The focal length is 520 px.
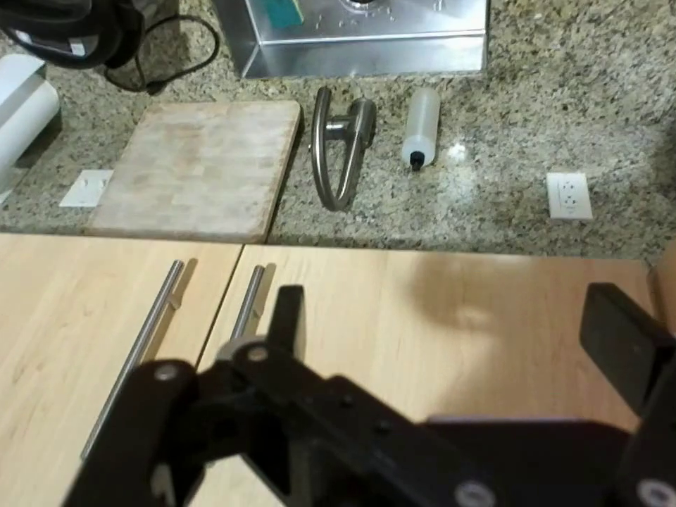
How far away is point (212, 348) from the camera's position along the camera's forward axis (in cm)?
50.4

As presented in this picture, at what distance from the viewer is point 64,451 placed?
462 millimetres

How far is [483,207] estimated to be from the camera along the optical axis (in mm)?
933

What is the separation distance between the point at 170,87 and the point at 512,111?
2.394ft

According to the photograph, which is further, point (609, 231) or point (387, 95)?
point (387, 95)

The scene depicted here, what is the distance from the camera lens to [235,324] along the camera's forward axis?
1.569 feet

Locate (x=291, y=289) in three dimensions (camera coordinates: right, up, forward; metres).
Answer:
(-0.014, -0.010, 0.150)

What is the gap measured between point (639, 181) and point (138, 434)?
101.2 cm

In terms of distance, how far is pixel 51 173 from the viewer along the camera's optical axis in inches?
47.30

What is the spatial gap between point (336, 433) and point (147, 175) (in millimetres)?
1063

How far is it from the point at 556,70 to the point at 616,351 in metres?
0.945

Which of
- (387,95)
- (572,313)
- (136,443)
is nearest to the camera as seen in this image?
(136,443)

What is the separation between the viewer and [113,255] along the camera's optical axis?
2.003ft

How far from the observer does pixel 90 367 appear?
515mm

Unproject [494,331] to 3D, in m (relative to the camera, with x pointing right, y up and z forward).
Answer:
(0.140, -0.070, 0.457)

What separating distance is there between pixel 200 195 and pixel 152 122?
26.7 cm

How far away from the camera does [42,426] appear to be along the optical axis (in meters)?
0.484

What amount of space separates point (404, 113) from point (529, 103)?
0.815 ft

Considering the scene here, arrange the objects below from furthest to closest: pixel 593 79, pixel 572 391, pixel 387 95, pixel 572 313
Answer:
pixel 387 95, pixel 593 79, pixel 572 313, pixel 572 391

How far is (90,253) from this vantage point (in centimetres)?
61.8

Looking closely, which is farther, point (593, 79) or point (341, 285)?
point (593, 79)

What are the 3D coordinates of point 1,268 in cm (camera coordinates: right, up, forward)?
(-39.9, -1.8, 62.5)
